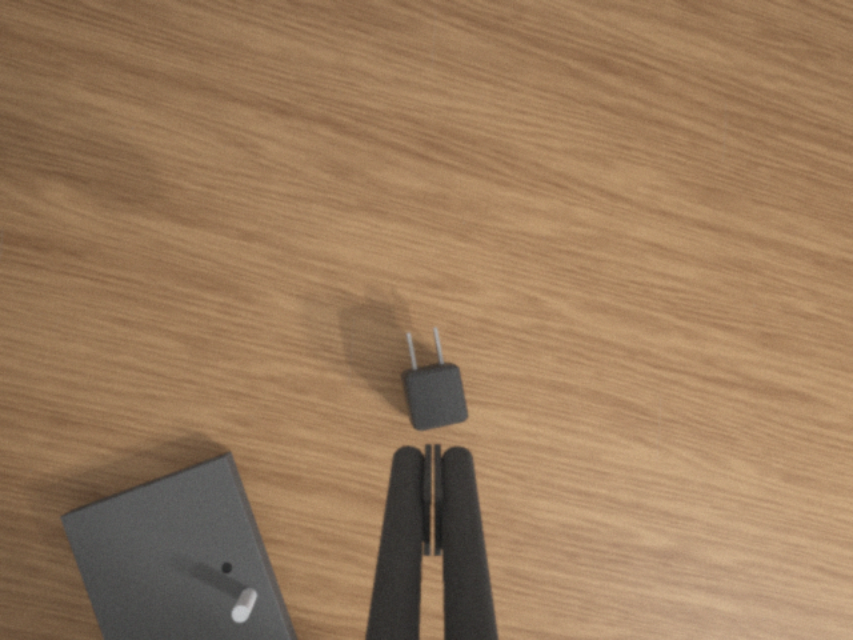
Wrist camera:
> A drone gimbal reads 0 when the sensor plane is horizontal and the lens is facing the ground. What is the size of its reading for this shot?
7°
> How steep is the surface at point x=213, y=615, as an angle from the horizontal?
0°
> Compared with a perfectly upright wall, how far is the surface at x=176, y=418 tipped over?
90°
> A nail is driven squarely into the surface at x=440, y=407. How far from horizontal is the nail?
90°
